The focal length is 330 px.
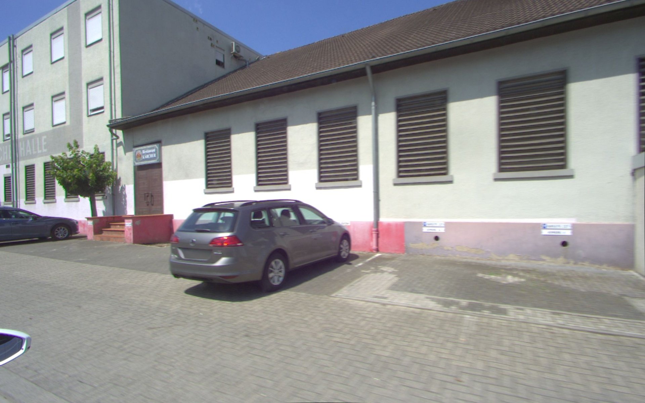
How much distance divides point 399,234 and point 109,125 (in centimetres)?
1450

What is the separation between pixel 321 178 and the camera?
32.8 feet

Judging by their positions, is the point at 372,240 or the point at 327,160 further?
the point at 327,160

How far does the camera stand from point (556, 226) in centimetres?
708

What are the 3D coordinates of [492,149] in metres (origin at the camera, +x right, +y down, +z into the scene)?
(3.95, -1.31, 7.68)

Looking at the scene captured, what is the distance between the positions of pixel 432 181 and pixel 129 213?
13.2m

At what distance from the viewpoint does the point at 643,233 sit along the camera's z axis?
6.22 meters

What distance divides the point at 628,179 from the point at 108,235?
1571 cm

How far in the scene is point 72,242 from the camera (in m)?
12.6

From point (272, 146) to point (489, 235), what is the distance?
6.87 metres

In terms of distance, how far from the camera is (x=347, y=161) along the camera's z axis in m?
9.54

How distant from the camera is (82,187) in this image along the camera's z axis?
1391cm

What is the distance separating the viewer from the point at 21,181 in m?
20.2

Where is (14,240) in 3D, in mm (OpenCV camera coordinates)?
(-13025, 1342, 13937)

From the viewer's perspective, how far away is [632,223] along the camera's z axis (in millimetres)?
6551

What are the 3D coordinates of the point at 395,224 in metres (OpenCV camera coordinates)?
(1.93, 0.43, 8.79)

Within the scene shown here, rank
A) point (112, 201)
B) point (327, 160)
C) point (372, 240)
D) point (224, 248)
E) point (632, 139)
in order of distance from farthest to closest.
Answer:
point (112, 201), point (327, 160), point (372, 240), point (632, 139), point (224, 248)

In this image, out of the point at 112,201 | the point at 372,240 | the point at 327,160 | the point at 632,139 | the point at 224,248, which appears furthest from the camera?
the point at 112,201

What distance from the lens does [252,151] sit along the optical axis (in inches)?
443

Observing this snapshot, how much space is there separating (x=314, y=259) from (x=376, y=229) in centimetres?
296

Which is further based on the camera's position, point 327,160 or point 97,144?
point 97,144

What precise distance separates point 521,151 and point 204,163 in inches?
402

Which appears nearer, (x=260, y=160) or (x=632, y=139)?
(x=632, y=139)
